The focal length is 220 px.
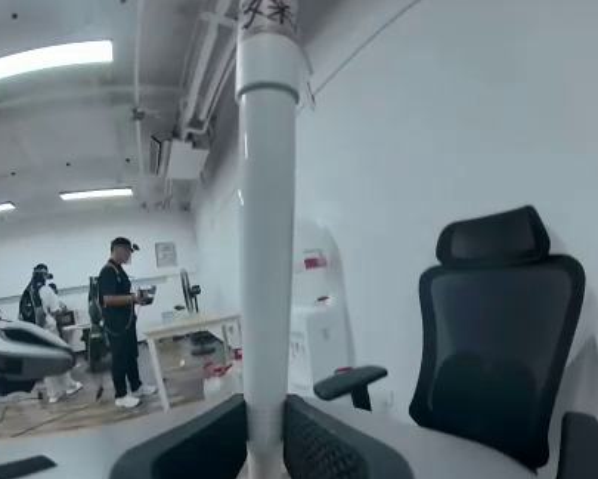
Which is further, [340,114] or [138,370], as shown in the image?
[138,370]

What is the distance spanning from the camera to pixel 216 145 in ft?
10.67

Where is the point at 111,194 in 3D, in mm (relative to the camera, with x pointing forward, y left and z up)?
(3051, 3067, 914)

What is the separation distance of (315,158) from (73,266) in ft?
17.27

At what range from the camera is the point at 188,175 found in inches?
132.18

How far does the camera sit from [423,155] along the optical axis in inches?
34.54

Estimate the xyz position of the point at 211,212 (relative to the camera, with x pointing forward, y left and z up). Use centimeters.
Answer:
(354.3, 140.6, 48.4)

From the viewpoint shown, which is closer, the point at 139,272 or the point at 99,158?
the point at 99,158

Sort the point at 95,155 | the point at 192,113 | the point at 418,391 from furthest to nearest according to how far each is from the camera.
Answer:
the point at 95,155 → the point at 192,113 → the point at 418,391

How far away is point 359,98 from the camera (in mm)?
1122

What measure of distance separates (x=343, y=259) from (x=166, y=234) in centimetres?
476.6

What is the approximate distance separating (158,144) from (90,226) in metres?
3.09

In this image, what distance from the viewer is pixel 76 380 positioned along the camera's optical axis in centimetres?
173.8

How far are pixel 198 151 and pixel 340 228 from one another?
2517mm

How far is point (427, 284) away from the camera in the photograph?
0.77 m

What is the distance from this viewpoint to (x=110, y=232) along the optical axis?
3.98 m

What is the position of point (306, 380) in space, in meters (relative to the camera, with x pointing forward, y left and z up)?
(1.046, -0.058, -0.746)

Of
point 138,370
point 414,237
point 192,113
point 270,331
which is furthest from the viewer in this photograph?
point 192,113

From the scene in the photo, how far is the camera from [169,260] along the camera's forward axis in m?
4.58

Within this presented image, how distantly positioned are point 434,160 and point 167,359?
395.6cm

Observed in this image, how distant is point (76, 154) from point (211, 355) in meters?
4.04

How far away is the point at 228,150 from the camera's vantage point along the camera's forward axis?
279.7 centimetres
